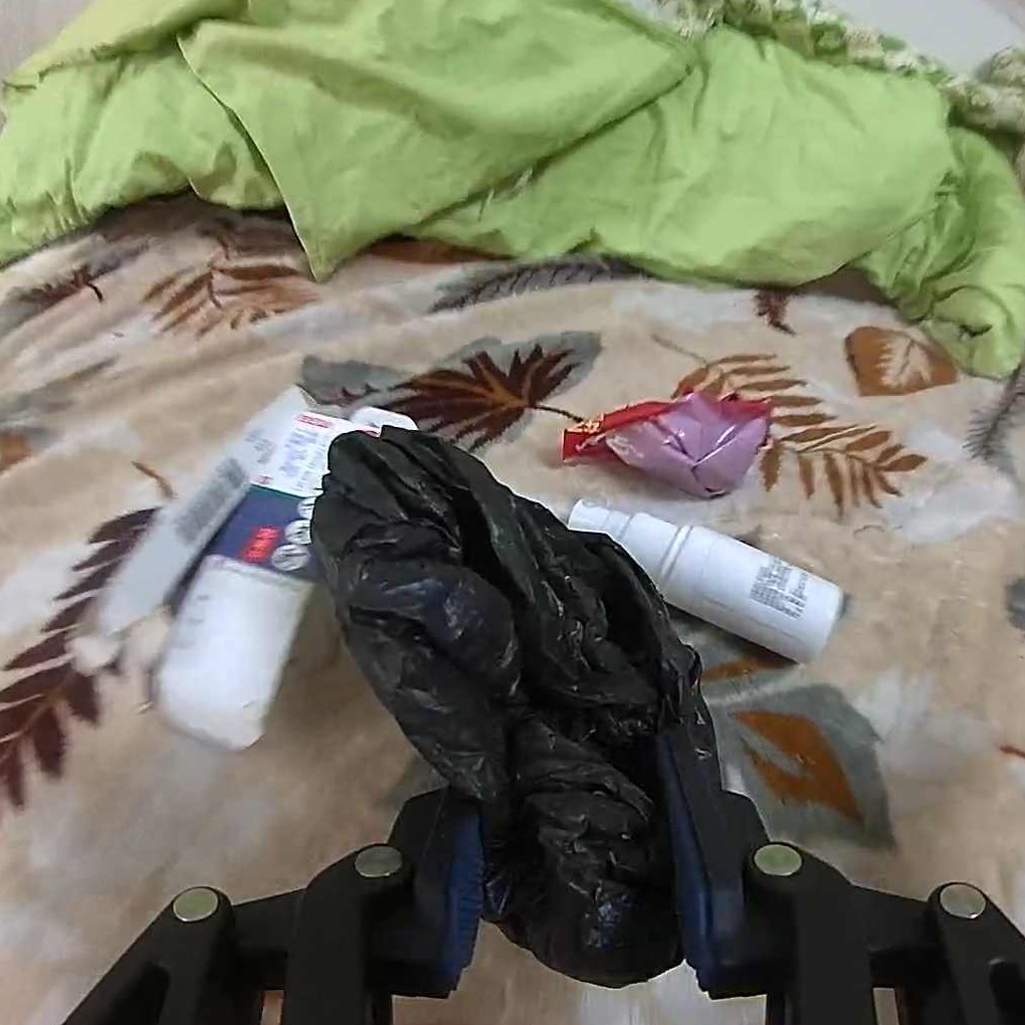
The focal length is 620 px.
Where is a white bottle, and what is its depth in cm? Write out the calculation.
Location: (711, 583)
Endpoints: (570, 513), (832, 631)
Size in pixels = sqrt((832 - 570)^2 + (631 - 513)^2) = 287 px
Actual size: about 10.1 cm
Distance from the camera = focal length * actual size / size in pixels = 620 * 10.1 / 287 = 21.8 cm
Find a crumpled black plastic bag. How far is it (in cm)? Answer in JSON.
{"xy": [540, 678], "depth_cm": 10.7}
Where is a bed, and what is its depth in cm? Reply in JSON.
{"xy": [933, 719], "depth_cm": 20.0}
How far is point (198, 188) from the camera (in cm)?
29.1
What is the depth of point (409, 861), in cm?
7.8
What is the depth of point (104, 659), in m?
0.148
